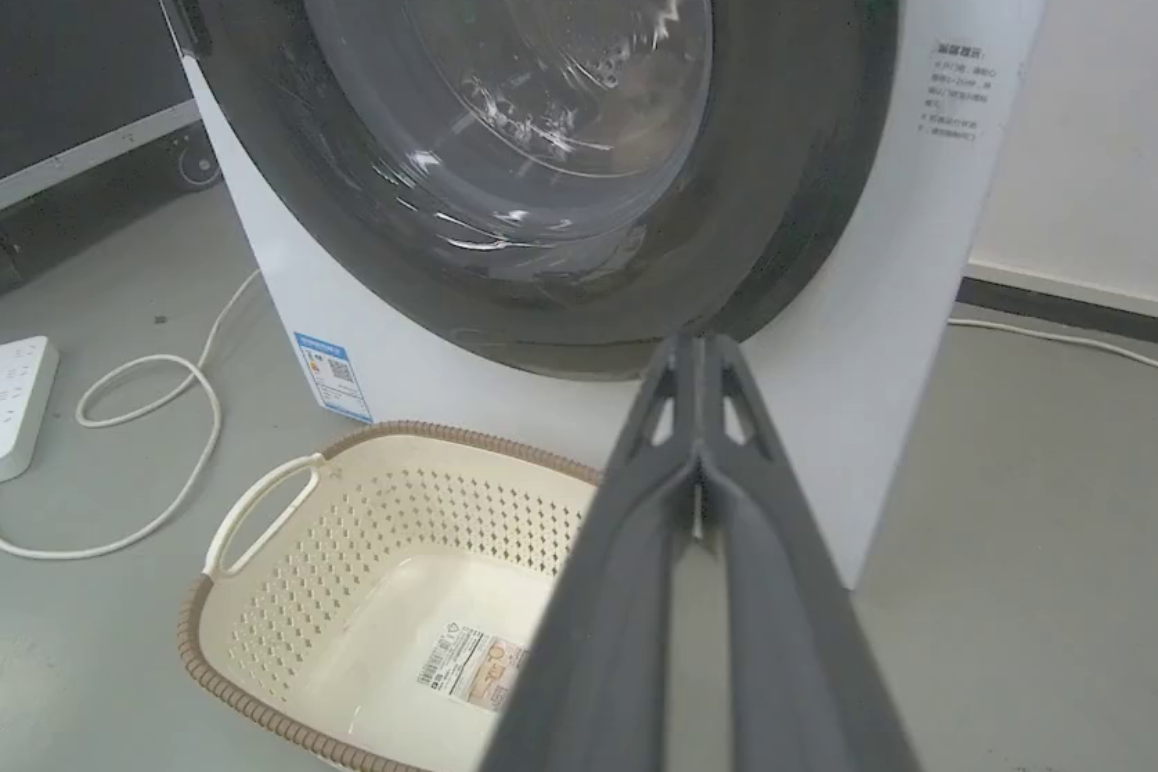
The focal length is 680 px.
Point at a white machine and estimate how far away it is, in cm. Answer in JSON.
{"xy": [603, 61], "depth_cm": 44.5}
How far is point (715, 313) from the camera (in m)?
0.416
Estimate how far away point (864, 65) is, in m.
0.298
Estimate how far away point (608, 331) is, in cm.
46.4
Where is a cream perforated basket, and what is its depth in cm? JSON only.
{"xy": [406, 559], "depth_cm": 64.2}
